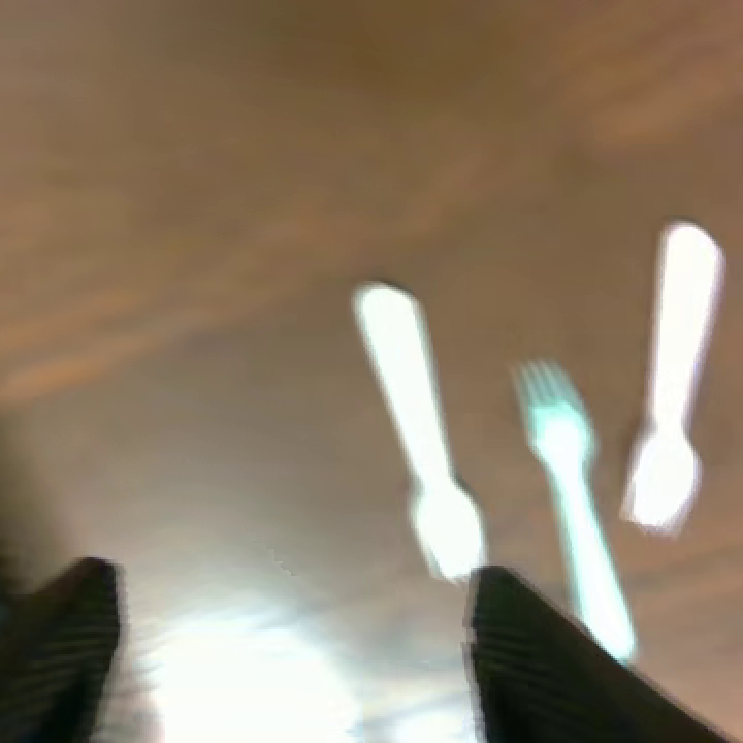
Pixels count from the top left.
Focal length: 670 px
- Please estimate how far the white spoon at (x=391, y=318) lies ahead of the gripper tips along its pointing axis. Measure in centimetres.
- About 26.1 cm.
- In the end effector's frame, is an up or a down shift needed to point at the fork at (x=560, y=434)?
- It's down.
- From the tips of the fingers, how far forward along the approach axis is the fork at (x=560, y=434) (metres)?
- About 0.235 m.
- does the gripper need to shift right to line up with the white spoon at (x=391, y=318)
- yes
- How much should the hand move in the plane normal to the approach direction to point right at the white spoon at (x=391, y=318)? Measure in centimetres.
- Go 5.1 cm right and 5.2 cm down.
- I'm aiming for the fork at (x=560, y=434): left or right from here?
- I'm going with right.
